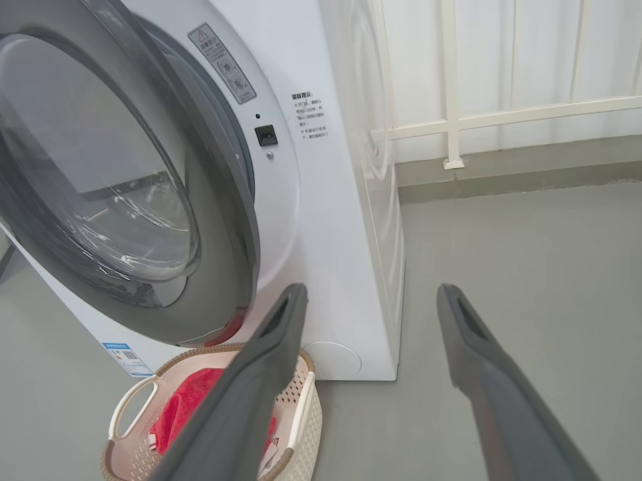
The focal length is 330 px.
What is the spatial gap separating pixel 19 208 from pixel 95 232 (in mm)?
108

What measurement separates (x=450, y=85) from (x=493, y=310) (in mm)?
838

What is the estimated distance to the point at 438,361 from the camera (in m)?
0.612

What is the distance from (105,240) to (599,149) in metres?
1.494

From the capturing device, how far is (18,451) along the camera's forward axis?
0.705 metres

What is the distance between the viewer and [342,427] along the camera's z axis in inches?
21.71

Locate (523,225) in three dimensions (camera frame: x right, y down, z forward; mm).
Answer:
(622, -50, 946)

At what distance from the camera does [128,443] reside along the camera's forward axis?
1.664 feet

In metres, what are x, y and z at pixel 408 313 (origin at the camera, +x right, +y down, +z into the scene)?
(0.204, 0.172, 0.745)

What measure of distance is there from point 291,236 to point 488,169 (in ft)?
3.352

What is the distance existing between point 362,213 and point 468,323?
0.331m

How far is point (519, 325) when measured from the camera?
0.628 metres

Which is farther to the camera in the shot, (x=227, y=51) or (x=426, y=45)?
(x=426, y=45)

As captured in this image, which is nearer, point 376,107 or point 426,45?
point 376,107

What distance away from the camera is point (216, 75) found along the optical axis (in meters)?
0.385

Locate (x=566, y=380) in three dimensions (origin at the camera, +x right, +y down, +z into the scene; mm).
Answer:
(424, 243, 501)

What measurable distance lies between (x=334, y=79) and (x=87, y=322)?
67.1 centimetres

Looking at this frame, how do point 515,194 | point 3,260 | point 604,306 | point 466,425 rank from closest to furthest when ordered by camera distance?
point 466,425 < point 604,306 < point 515,194 < point 3,260

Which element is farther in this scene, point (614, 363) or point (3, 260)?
point (3, 260)

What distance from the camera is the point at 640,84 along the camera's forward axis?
100.0 cm

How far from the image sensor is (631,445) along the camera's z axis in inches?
15.18

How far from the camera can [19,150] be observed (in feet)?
1.607

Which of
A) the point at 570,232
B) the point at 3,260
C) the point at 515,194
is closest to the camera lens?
the point at 570,232
